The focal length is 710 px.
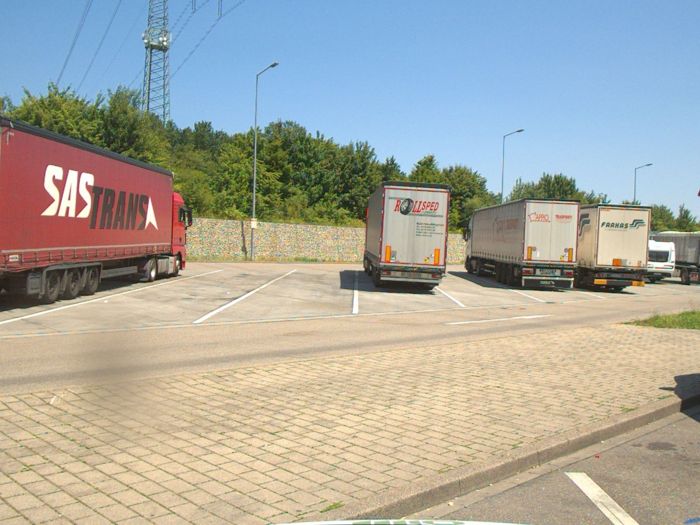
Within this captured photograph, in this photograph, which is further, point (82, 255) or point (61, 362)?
point (82, 255)

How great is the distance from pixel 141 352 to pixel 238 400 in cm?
443

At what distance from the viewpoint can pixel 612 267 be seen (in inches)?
1290

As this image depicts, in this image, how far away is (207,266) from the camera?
39304 millimetres

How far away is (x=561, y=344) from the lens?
11.4 metres

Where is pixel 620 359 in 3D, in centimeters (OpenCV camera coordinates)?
(386, 132, 999)

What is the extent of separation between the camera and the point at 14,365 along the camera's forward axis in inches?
371

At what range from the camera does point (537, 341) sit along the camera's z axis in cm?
1169

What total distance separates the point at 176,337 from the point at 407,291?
15.8 m

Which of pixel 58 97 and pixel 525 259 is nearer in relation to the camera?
pixel 525 259

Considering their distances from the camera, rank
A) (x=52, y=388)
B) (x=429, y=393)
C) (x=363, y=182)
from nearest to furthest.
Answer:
(x=429, y=393) → (x=52, y=388) → (x=363, y=182)

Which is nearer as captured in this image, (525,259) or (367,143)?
(525,259)

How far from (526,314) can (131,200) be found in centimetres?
1299

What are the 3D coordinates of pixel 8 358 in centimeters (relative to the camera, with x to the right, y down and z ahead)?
(-472, 127, 991)

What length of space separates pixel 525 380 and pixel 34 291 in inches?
497

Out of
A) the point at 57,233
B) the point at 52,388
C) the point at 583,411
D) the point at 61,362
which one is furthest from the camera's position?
the point at 57,233

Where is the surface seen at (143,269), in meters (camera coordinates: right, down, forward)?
(-7.41, 0.25, 25.60)

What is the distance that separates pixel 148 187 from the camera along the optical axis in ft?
82.0

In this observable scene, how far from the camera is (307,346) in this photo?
11.4m

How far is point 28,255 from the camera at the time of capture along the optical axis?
1626 cm

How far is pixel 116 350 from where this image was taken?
36.2ft

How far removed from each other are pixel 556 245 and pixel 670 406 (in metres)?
25.6

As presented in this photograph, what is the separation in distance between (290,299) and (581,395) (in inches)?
598
